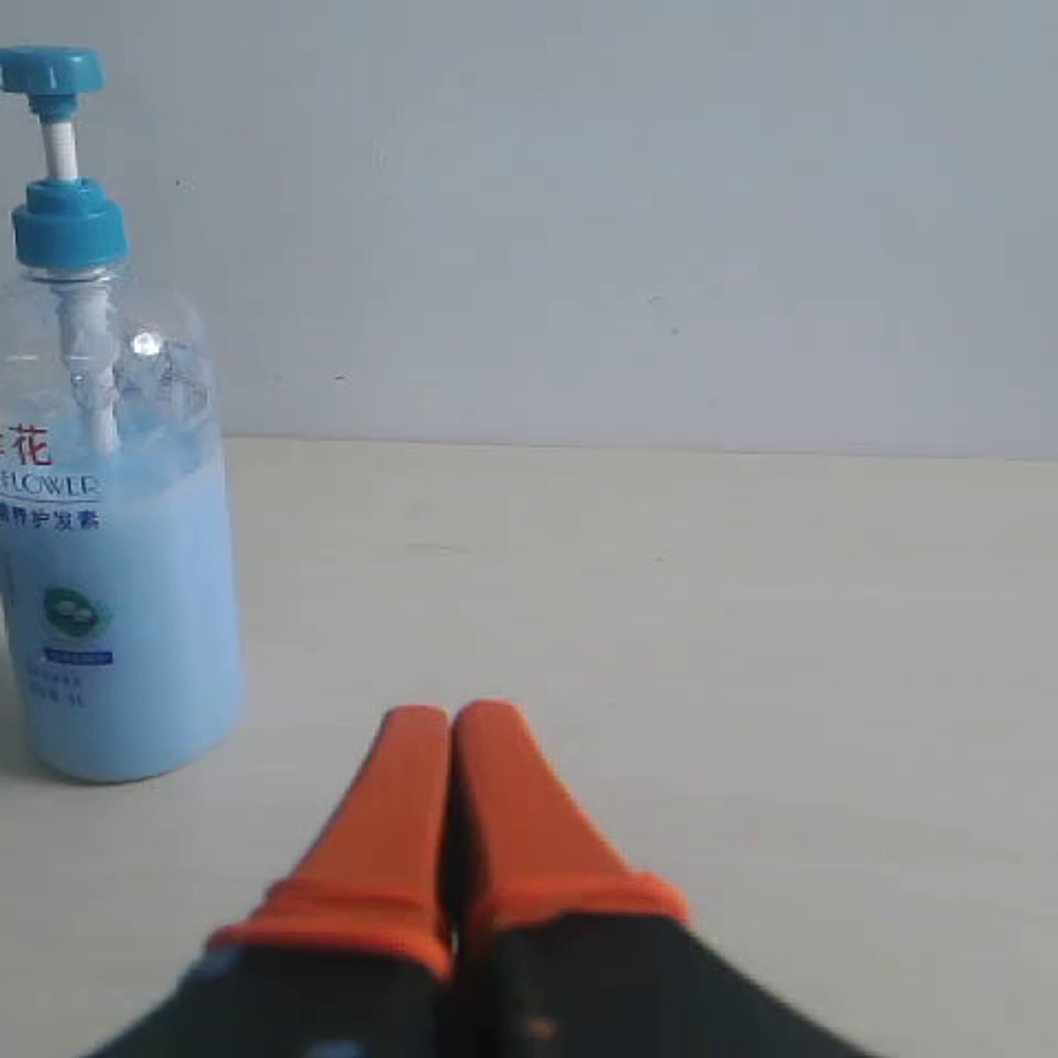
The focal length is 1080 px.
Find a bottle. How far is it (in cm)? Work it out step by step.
Position in the image: (91, 386)
Edges: (21, 50), (161, 772)
Apparent size = √((161 − 21)² + (772 − 50)²) = 735 px
Actual size ≈ 26.0 cm
Distance = focal length × actual size / apparent size = 1080 × 26.0 / 735 = 38.2 cm
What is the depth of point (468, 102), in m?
0.61
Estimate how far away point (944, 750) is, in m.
0.44
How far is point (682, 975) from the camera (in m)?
0.07
